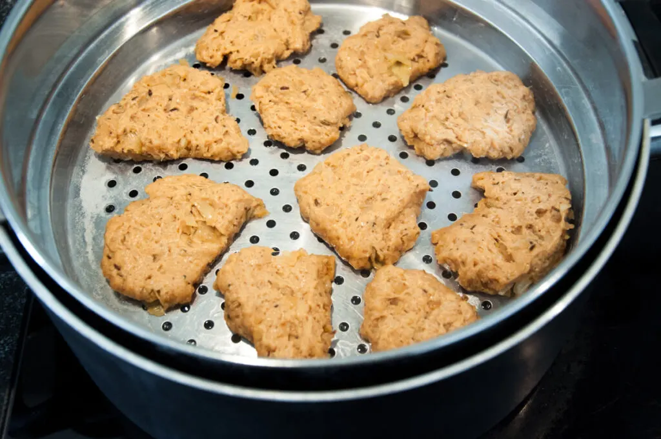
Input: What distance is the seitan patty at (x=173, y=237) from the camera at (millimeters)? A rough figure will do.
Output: 394 mm
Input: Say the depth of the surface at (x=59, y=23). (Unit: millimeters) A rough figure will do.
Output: 426 mm
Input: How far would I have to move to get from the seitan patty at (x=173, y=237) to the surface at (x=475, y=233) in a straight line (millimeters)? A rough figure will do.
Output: 136 mm
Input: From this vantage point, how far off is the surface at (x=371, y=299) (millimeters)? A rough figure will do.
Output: 377 mm
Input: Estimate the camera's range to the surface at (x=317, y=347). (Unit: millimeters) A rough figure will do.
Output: 364 mm
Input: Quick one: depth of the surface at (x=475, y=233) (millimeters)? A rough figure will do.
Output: 391 mm
